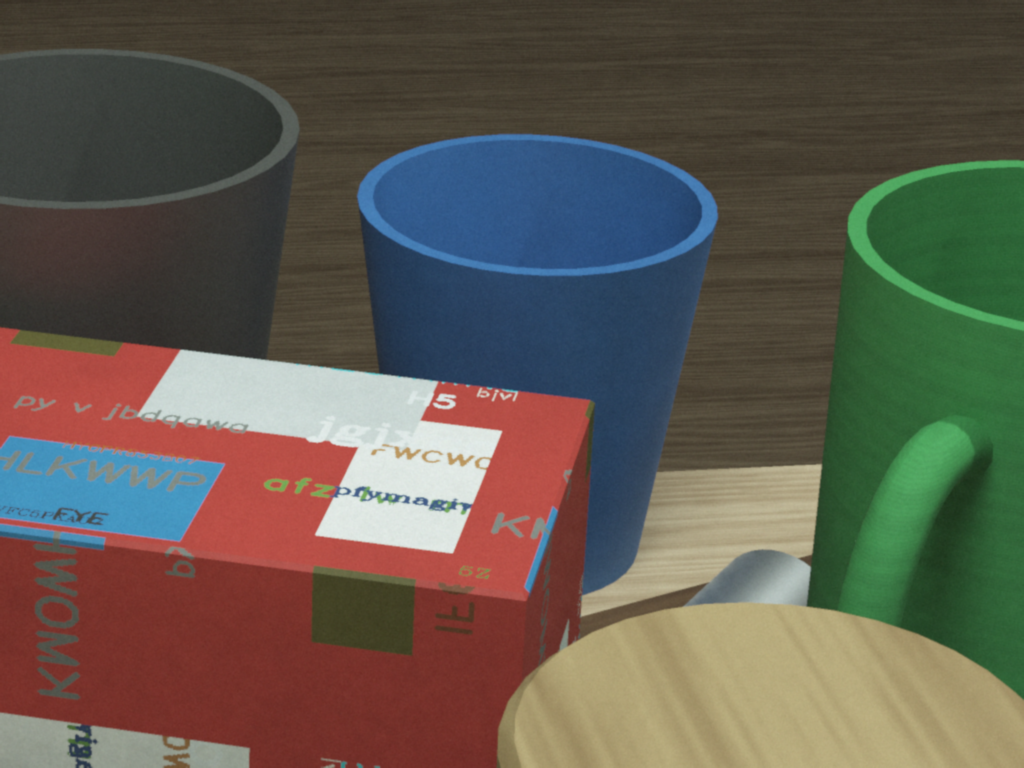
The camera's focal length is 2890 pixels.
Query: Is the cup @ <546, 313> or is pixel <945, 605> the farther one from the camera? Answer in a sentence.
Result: For the cup @ <546, 313> versus pixel <945, 605>, the deeper object is the cup @ <546, 313>.
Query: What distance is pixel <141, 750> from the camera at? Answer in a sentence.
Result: The distance from the camera to pixel <141, 750> is 45 cm.
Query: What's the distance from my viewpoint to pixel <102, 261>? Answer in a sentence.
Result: The distance from the camera to pixel <102, 261> is 50 cm.
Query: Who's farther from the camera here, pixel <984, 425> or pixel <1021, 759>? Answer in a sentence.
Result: In terms of distance to the camera, between pixel <984, 425> and pixel <1021, 759> the larger belongs to pixel <984, 425>.
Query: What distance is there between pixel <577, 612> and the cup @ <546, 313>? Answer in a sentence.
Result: The segment joining pixel <577, 612> and the cup @ <546, 313> has a length of 7 cm.
